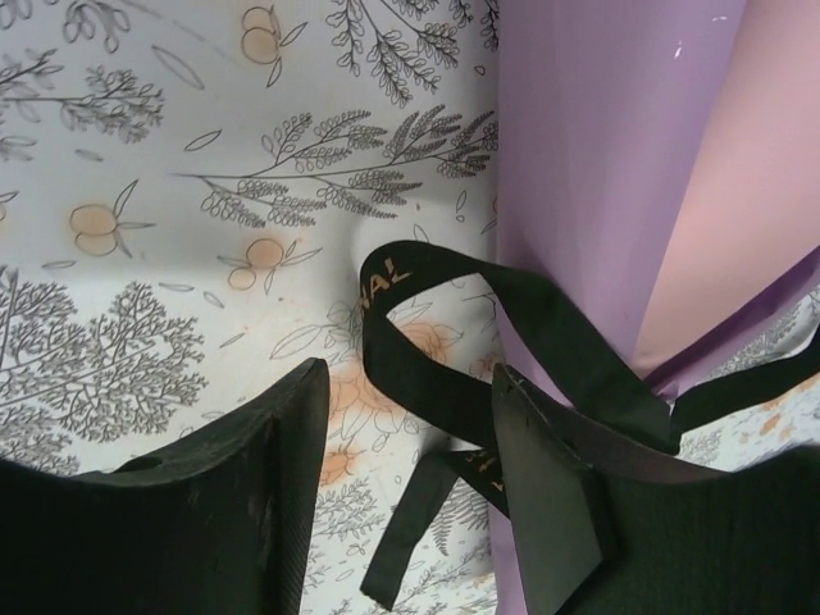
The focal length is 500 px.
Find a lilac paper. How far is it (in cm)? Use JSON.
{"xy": [610, 83], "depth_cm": 11.6}
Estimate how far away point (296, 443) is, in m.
0.11
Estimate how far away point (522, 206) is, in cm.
15.8
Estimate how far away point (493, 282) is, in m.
0.16
